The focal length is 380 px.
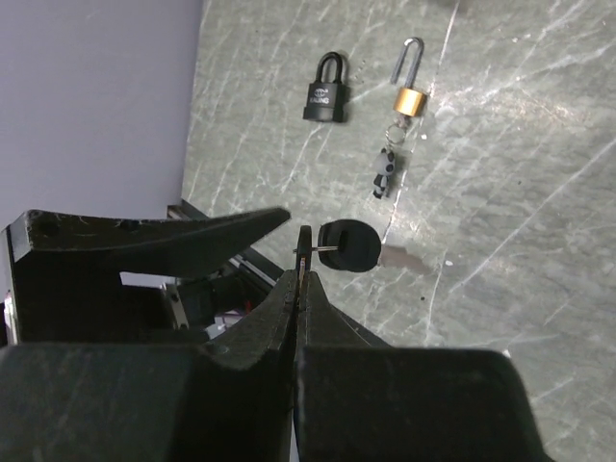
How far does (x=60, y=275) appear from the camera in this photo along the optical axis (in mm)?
167

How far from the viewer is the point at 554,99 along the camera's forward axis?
333 mm

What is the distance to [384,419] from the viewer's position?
0.030m

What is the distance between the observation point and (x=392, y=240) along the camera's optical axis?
1.520ft

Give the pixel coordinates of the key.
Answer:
(351, 245)

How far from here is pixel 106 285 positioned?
18.4 cm

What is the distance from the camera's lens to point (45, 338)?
149 mm

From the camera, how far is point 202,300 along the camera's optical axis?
58.8 centimetres

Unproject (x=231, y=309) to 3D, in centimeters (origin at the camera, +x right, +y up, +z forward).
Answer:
(-14.4, -13.8, 65.1)

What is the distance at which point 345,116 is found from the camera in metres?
0.494

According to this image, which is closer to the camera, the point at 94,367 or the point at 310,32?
the point at 94,367

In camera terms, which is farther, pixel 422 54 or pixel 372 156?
pixel 372 156

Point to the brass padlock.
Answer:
(413,96)

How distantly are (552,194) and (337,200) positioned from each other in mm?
256

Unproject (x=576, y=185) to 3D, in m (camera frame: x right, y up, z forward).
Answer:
(0.229, 0.038, 0.328)

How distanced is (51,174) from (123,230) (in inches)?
24.46

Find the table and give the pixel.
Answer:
(500, 192)

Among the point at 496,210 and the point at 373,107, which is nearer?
the point at 496,210

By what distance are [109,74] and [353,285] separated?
1.860 feet

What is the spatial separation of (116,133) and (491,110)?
2.132ft
